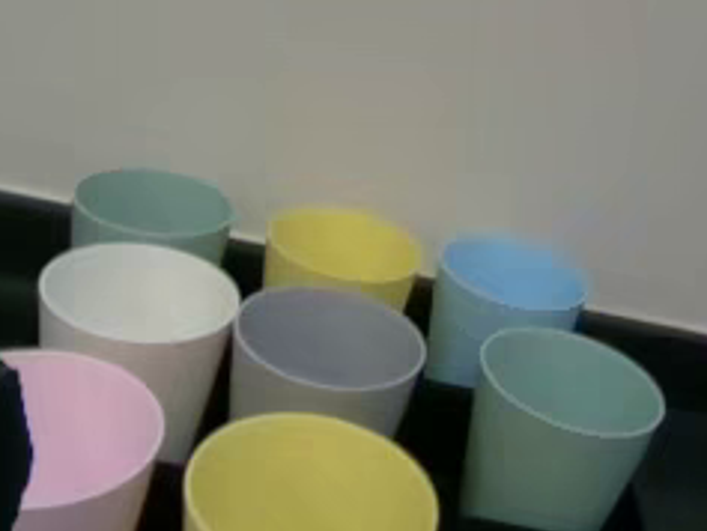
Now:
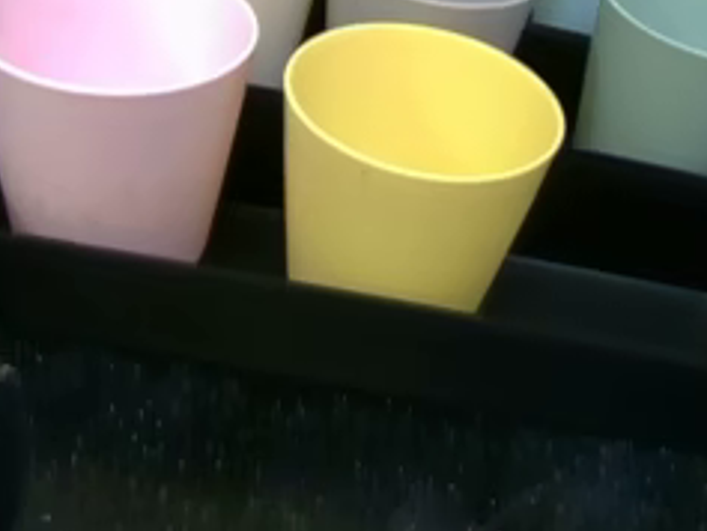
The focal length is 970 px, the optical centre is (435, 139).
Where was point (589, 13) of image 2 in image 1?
[471, 374]
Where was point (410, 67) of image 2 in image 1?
[300, 457]
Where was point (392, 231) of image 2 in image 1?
out of view
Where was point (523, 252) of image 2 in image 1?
out of view
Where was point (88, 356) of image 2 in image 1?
out of view
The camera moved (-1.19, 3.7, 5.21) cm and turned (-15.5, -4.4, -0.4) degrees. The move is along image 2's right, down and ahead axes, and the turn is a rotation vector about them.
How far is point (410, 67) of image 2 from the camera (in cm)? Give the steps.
Same point in image 1: (300, 457)
Lens distortion: small
Corrected for the turn = (300, 457) rotated by (15.5, 4.4, 0.4) degrees = (379, 182)
Disparity in y = 182 - 67 = 115 px
Pixels from centre = 182 - 139 = 43 px
Depth = (focal length × move down - pixels from centre × move ahead) / disparity = (970 × 3.7 - 43 × 5.21) / 115 = (3589 - 224.03) / 115 = 3364.97 / 115 = 29.3 cm
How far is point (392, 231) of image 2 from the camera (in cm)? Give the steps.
Same point in image 1: out of view, so can't triangulate
Depth ≈ 24.6 cm
